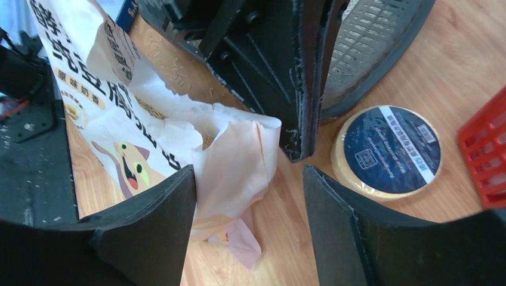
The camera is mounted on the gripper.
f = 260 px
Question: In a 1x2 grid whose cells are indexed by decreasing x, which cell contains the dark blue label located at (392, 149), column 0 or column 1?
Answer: Column 0.

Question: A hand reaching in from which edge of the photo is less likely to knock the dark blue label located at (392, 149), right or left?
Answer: Left.

